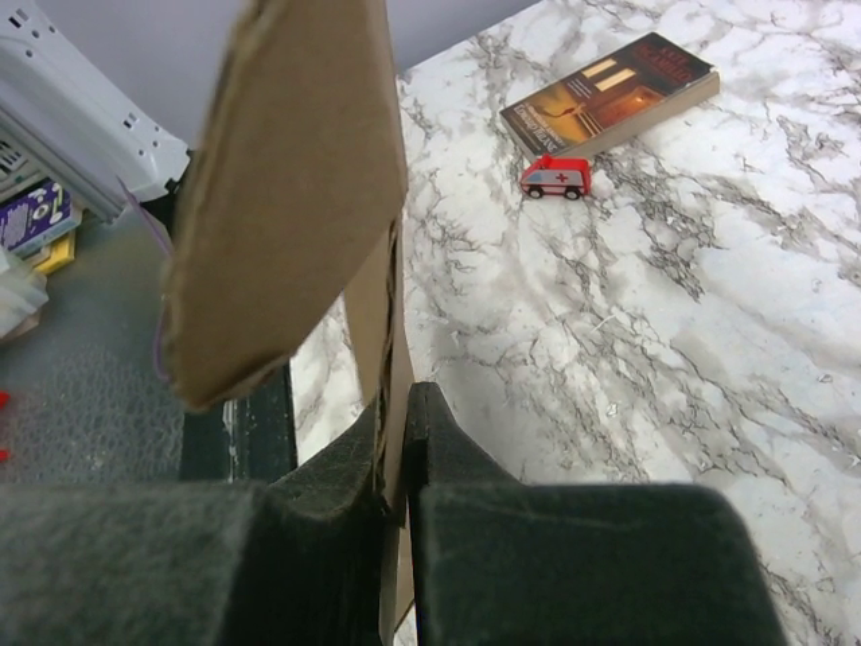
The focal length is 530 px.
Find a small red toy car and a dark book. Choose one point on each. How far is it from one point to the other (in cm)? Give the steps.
Small red toy car: pixel (554, 175), depth ~ 52.0 cm
Dark book: pixel (650, 80), depth ~ 55.6 cm
Offset across the image ~ 15.8 cm
Depth offset = 55.6 - 52.0 = 3.6 cm
Distance = sqrt(offset across the image**2 + depth offset**2) = sqrt(15.8**2 + 3.6**2) = 16.2 cm
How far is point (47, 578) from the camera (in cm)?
3.1
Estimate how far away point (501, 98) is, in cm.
66.3
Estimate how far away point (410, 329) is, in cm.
52.2
